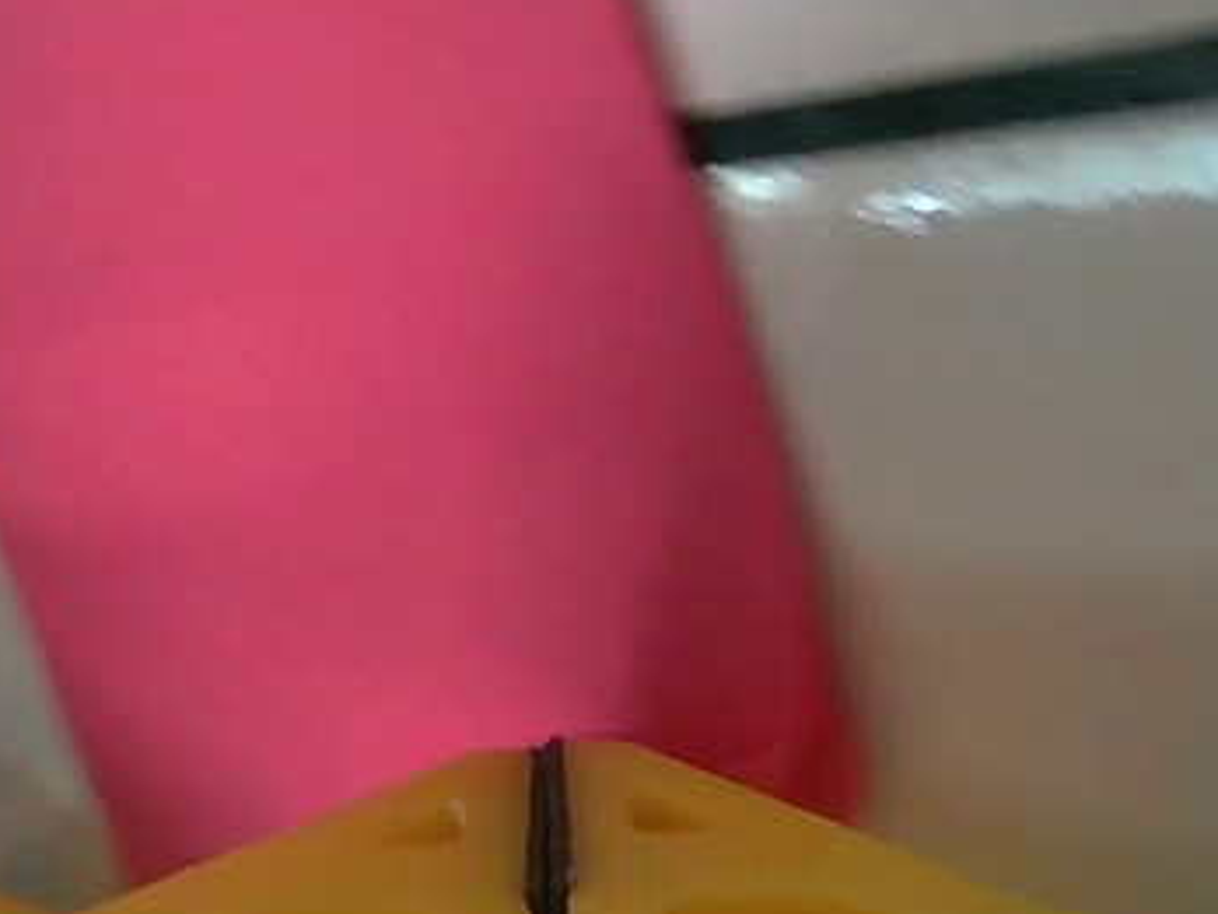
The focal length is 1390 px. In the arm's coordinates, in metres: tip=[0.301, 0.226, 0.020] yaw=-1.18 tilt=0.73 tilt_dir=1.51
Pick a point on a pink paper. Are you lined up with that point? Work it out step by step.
Pink paper: pixel (222, 40)
Going straight down, the gripper lands at: (643, 756)
Offset right in the picture ≈ -0.038 m
Offset up in the picture ≈ 0.052 m
Picture right, in the arm's axes = (cos(yaw), sin(yaw)) = (cos(-1.18), sin(-1.18)) = (0.381, -0.925)
Picture up, in the arm's axes = (-sin(yaw), cos(yaw)) = (0.925, 0.381)
Move = offset right × picture right + offset up × picture up = -0.038 × (0.381, -0.925) + 0.052 × (0.925, 0.381) = (0.034, 0.055) m
New position = tip + move = (0.301, 0.226) + (0.034, 0.055) = (0.335, 0.281) m
Distance to move = √(0.034² + 0.055²) = 0.065 m
Lined up (within 0.02 m)? 0.065 ≥ 0.02, so no
